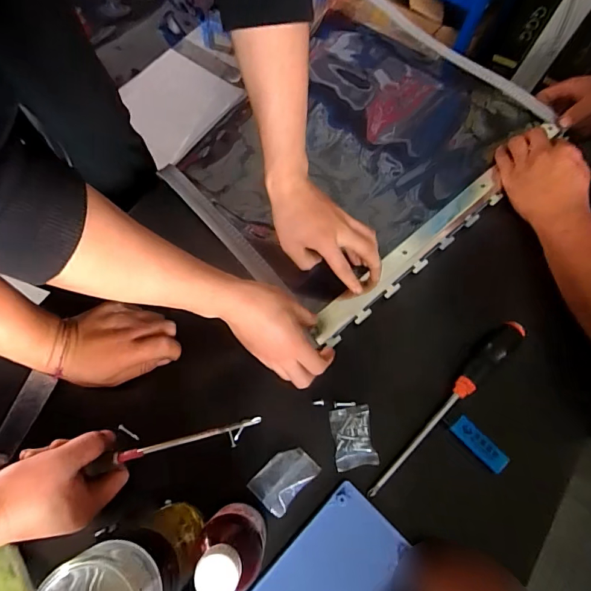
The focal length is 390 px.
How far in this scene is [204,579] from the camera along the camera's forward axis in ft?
0.876

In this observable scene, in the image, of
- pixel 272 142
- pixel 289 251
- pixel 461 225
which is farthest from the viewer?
pixel 461 225

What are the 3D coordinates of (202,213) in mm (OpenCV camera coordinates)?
(-121, -107, 509)

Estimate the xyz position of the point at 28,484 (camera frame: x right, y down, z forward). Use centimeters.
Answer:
(-22.9, 16.2, 33.7)

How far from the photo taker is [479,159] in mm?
662

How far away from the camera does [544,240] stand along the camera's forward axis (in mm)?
482

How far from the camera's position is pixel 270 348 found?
1.281 ft

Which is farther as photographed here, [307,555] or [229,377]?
[229,377]

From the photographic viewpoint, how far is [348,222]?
44.2cm

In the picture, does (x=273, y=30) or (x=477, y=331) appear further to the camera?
(x=477, y=331)

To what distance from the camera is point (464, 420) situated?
43.4 centimetres

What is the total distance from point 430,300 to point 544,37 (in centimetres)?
60.8

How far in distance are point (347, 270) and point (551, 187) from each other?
0.283 meters

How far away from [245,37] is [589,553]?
0.983 m

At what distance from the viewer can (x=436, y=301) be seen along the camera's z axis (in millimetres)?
574

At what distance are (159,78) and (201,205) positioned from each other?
89.9 centimetres

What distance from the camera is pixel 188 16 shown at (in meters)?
0.797

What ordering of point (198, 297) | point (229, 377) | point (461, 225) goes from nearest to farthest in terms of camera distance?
point (198, 297) → point (461, 225) → point (229, 377)

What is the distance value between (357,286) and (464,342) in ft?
0.616

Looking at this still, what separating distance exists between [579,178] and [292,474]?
485 mm

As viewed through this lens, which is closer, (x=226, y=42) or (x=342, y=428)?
(x=342, y=428)

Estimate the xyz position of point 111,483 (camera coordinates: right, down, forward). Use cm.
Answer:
(-17.6, 18.0, 37.6)

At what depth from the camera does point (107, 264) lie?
255 millimetres
